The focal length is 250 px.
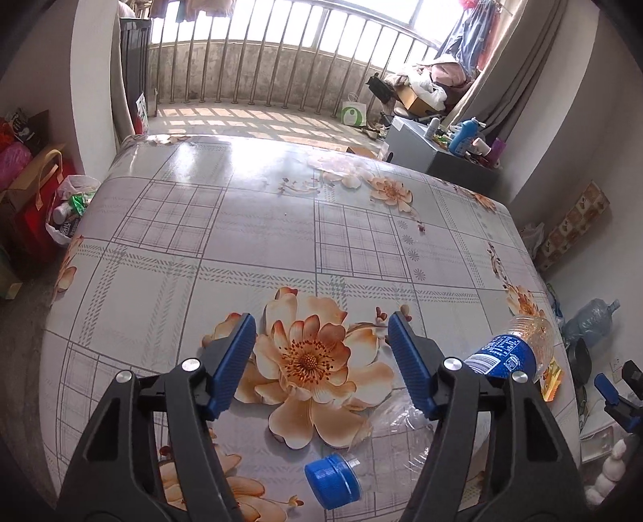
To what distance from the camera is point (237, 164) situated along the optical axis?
0.935 ft

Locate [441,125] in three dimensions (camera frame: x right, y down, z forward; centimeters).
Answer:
(60.1, -65.9, 103.2)

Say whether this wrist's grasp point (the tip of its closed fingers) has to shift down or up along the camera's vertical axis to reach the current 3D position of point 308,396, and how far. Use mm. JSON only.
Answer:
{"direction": "down", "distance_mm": 58}

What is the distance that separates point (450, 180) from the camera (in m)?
0.967

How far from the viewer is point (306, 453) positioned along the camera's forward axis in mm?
116

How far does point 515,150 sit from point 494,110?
0.871 ft

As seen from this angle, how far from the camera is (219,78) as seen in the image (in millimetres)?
1558

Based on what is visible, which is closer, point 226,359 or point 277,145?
point 226,359

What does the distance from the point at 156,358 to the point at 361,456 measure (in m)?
0.151

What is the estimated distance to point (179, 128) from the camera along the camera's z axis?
1276 mm

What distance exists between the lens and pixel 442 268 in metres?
0.258

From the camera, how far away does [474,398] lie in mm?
54

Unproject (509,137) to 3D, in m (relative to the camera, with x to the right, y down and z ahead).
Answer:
(1.088, -0.684, 1.013)

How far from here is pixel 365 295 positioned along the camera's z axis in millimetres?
208

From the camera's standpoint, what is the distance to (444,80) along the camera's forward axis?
1.105 meters

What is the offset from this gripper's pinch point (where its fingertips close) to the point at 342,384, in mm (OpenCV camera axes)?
(13, 55, 23)

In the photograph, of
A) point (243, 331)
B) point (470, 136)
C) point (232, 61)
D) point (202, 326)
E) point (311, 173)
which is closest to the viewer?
point (243, 331)

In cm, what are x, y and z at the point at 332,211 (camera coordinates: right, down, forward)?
(1.0, -4.8, 26.9)

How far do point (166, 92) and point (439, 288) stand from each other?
8.110 feet

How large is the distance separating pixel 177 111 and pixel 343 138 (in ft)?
4.469

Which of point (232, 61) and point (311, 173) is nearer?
point (311, 173)

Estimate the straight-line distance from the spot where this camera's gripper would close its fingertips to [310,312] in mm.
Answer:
56

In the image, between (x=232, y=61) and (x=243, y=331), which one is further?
(x=232, y=61)

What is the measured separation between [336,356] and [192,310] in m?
0.110

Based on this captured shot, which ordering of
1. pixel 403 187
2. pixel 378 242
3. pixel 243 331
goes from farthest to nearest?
pixel 403 187, pixel 378 242, pixel 243 331

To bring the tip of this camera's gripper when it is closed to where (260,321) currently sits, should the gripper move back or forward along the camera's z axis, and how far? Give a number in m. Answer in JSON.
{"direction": "forward", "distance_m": 0.039}

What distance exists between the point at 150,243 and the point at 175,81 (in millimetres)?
2265
